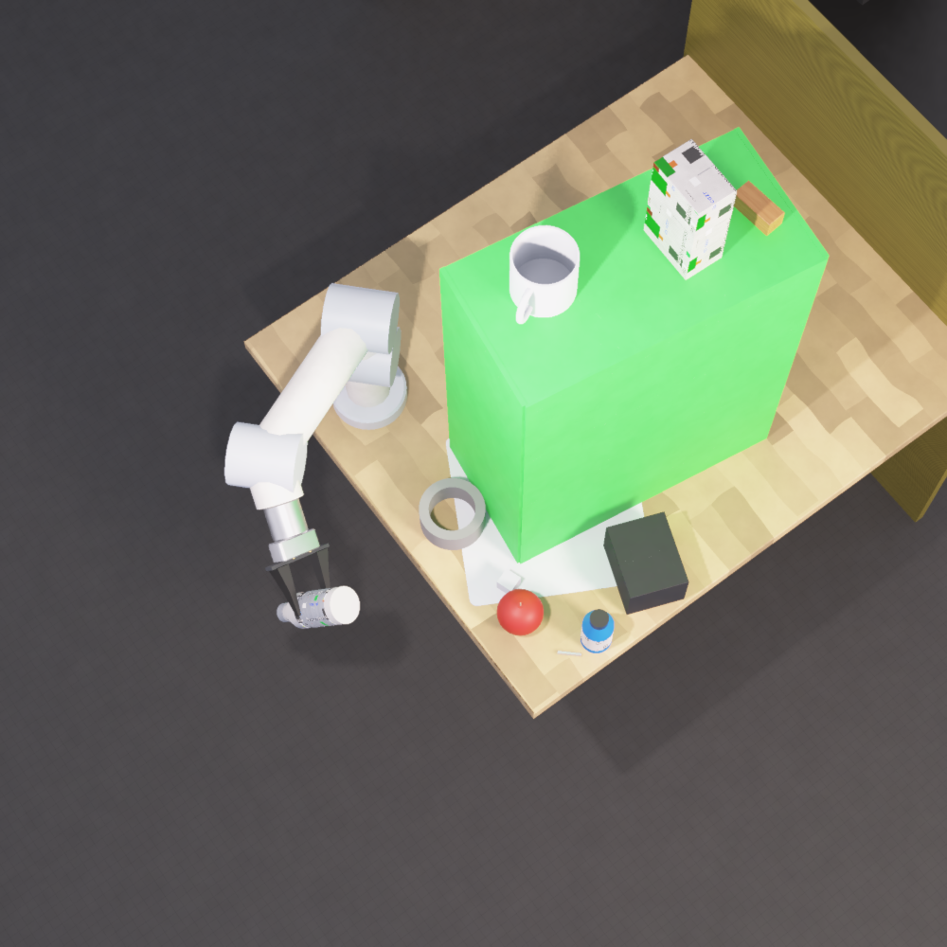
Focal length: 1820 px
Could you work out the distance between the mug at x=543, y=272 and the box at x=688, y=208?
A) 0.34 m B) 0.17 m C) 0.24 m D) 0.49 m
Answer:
C
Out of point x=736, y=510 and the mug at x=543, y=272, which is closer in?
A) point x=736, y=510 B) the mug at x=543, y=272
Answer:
B
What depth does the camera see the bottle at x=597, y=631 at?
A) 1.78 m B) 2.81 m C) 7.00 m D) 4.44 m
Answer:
B
